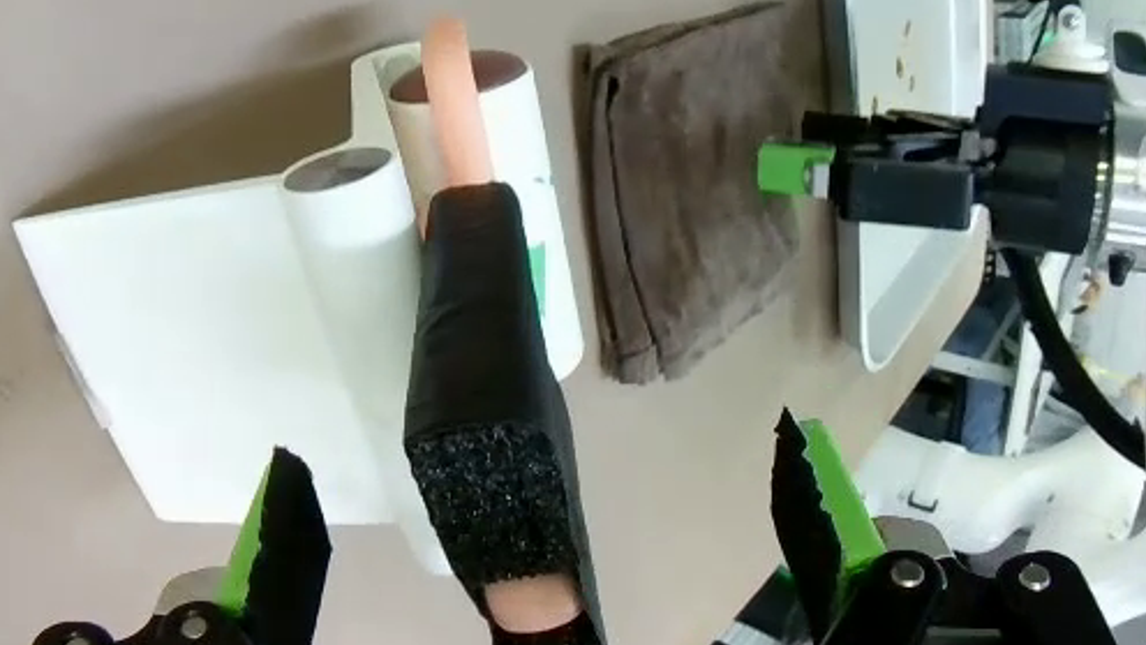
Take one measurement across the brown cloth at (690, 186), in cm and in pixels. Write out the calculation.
True span ~ 16.7 cm
Edge pixels: (690, 24), (690, 368)
Span in pixels = 368 - 24 = 344 px
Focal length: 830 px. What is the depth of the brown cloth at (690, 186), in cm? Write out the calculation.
Distance from the camera = focal length * true span / span in pixels = 830 * 16.7 / 344 = 40.3 cm
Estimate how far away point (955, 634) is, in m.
0.086
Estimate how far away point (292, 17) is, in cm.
23.8
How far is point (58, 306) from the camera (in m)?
0.197
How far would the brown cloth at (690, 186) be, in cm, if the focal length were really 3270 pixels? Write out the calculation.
Distance from the camera = focal length * true span / span in pixels = 3270 * 16.7 / 344 = 158.7 cm
